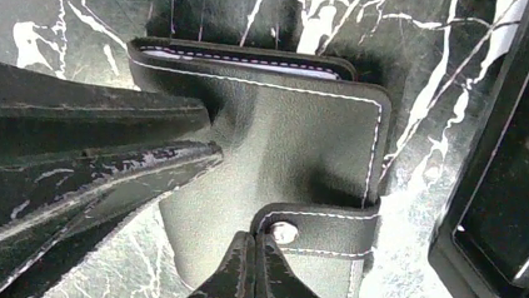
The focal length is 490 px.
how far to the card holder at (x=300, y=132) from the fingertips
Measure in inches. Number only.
1.5

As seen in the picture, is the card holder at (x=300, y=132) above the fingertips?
yes

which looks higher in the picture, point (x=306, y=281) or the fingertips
the fingertips

